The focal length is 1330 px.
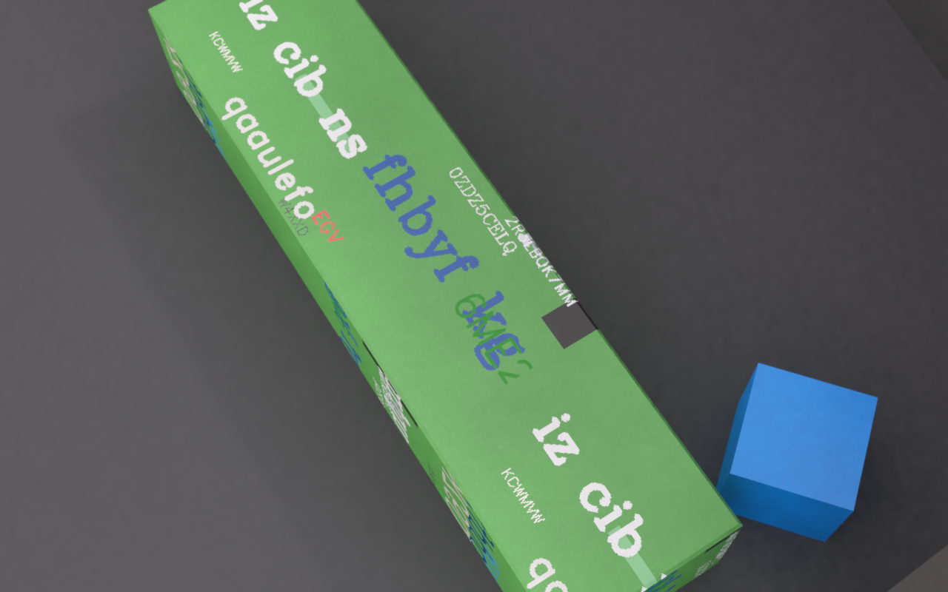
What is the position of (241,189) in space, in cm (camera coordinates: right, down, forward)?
(-6.5, -3.0, 37.4)

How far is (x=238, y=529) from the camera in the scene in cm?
33.3

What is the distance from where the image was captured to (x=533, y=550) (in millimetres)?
293

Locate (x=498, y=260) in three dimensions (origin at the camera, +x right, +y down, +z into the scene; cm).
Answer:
(0.6, -0.9, 32.2)

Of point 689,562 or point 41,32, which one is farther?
point 41,32

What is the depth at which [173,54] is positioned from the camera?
35.6cm

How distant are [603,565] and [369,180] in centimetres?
11.1

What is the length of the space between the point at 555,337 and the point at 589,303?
0.047 m

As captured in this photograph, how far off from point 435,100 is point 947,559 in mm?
226

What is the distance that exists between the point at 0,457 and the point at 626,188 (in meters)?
0.182

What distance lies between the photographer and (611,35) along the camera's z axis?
39.4 centimetres

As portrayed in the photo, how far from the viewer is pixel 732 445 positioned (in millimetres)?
323

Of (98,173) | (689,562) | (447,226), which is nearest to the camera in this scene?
(689,562)

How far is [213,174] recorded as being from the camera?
1.233 feet

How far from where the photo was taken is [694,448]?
0.341 meters

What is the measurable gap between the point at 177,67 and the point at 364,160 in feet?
0.223

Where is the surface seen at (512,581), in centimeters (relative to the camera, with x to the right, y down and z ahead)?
(0.9, 6.4, 30.0)

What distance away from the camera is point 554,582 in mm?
289

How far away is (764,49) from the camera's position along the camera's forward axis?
391 millimetres

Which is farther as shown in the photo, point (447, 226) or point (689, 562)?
point (447, 226)

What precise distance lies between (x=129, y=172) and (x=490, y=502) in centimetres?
15.2

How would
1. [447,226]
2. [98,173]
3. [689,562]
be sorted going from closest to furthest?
[689,562] < [447,226] < [98,173]

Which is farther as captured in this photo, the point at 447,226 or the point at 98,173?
the point at 98,173
